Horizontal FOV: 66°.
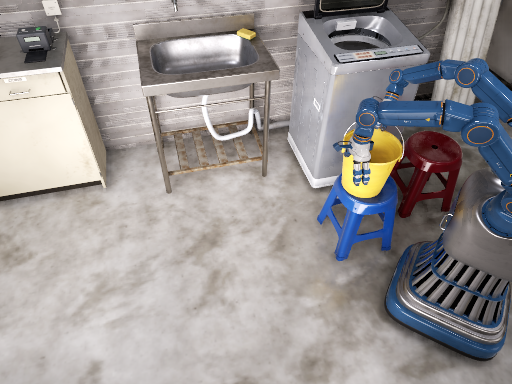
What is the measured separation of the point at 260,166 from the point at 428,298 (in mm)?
1397

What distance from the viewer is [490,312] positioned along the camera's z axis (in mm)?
1695

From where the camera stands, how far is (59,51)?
2.061 metres

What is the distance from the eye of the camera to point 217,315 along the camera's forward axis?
1984mm

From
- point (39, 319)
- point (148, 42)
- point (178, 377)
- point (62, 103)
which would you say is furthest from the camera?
point (148, 42)

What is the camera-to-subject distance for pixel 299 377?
1781 mm

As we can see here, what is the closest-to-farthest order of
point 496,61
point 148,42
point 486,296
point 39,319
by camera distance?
1. point 486,296
2. point 39,319
3. point 148,42
4. point 496,61

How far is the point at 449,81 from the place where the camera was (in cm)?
303.8

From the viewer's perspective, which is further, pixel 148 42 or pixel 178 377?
pixel 148 42

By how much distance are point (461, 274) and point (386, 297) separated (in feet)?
1.381

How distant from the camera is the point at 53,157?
2318 millimetres

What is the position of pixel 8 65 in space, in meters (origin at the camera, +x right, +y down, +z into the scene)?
(-1.231, -0.629, 1.953)

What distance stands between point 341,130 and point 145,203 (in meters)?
1.297

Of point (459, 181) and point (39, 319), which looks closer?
point (39, 319)

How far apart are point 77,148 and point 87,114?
24.0 centimetres

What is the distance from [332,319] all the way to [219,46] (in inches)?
68.00

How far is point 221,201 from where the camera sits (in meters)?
2.528

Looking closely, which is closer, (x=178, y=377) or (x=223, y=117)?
(x=178, y=377)

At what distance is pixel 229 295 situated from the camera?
206.3 centimetres

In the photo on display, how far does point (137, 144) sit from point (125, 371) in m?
1.632

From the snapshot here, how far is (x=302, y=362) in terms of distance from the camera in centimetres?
182.8

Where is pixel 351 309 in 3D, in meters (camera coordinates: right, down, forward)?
(0.491, 0.604, 2.017)

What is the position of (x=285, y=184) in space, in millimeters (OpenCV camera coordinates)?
(199, -51, 2644)
